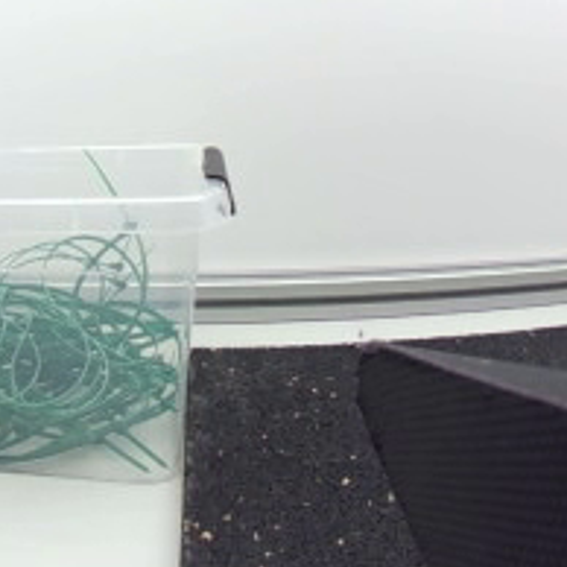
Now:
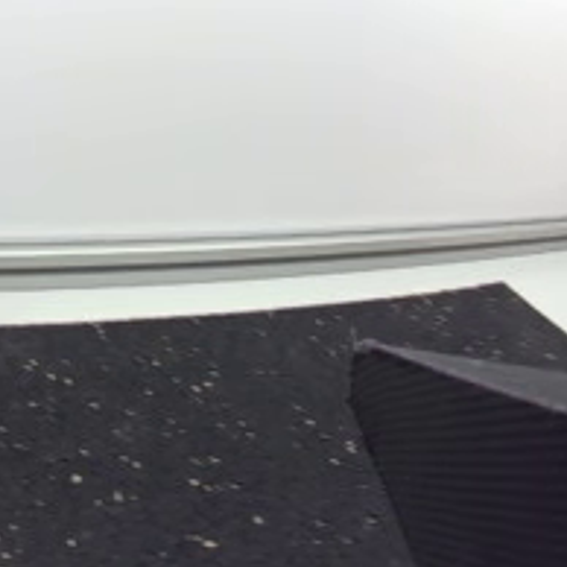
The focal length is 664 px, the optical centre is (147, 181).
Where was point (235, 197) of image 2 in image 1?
[488, 224]
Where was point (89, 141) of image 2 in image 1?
[342, 168]
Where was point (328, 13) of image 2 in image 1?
[561, 28]
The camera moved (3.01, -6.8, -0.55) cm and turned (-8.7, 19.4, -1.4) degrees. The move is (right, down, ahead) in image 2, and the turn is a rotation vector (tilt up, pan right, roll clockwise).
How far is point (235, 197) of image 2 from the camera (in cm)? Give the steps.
Match in image 1: (488, 224)
Lens distortion: too large to triangulate
Depth by eye ~ 69.8 cm
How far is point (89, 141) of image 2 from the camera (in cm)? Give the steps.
Match in image 1: (342, 168)
Lens distortion: too large to triangulate
Depth by eye ~ 63.6 cm
